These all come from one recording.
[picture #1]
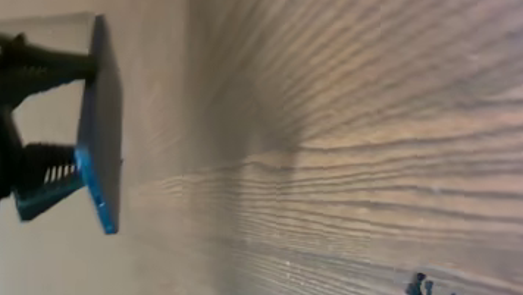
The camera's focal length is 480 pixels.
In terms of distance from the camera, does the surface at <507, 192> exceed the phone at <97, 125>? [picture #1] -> No.
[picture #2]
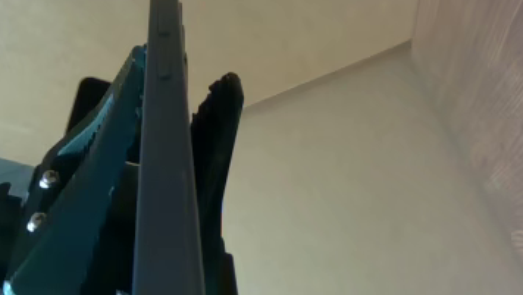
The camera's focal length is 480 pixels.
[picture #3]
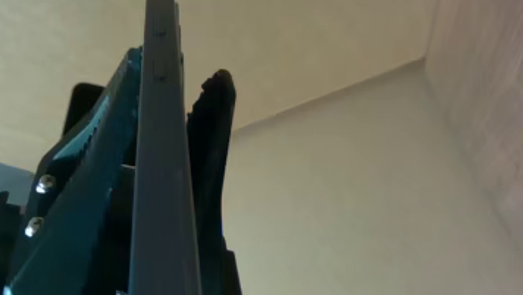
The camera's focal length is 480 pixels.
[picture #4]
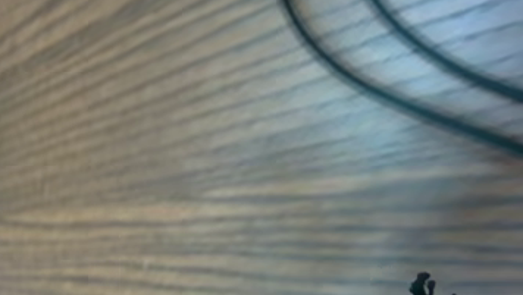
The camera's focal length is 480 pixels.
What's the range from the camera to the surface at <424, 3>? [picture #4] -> Approx. 19.3 centimetres.
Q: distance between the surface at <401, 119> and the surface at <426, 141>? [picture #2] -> Approx. 6.3 centimetres.
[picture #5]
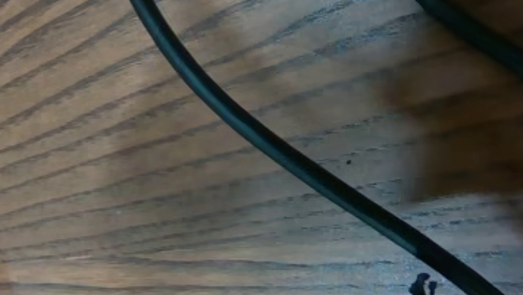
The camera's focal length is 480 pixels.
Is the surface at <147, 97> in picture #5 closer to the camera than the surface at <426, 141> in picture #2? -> Yes.
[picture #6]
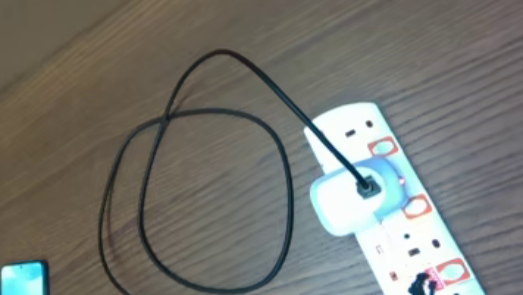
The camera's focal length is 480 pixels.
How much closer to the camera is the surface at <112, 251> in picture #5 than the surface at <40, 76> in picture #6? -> 44.8 centimetres.
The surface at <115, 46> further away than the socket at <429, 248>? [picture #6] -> Yes.
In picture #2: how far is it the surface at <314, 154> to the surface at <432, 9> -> Approx. 39.0 centimetres.
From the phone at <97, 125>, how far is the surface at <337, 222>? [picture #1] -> Approx. 15.1 centimetres.
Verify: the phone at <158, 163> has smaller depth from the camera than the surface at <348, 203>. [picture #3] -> Yes.
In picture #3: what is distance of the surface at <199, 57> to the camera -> Approx. 69.5 centimetres.
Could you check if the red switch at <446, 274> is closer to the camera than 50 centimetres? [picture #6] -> Yes.
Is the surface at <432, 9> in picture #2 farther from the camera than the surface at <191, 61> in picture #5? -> Yes.
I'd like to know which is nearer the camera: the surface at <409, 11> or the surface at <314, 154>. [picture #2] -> The surface at <409, 11>.
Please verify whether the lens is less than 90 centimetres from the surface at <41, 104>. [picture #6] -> Yes.
